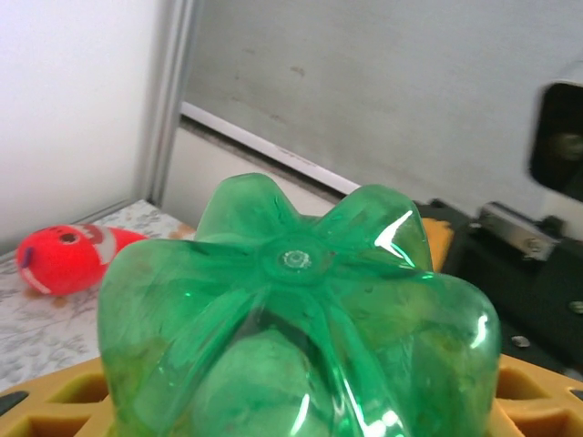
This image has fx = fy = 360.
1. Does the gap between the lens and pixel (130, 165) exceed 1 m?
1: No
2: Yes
1: No
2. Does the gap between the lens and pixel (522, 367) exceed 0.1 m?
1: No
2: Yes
1: No
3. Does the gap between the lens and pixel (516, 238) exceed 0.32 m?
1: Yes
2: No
2: No
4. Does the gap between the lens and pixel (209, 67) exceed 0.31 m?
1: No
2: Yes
2: Yes
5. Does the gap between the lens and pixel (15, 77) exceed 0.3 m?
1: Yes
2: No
1: Yes
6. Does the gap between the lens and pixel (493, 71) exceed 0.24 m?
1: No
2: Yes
2: Yes
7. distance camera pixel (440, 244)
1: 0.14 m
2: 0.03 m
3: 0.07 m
1: 0.14 m
